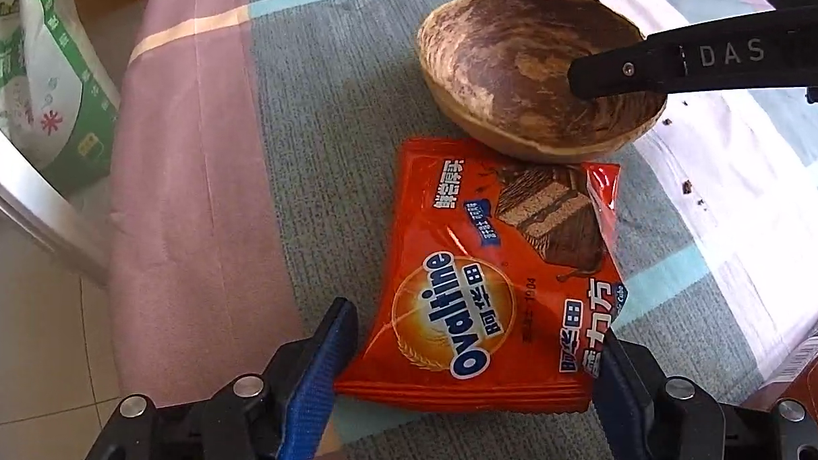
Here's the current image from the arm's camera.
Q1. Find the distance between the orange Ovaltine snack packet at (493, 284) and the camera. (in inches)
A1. 4 inches

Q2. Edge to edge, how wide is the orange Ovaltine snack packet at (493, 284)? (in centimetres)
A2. 6 centimetres

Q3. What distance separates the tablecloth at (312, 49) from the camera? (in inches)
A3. 7 inches

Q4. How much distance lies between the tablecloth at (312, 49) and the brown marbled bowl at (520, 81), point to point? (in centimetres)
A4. 10 centimetres

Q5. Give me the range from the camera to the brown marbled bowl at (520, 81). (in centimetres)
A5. 18 centimetres

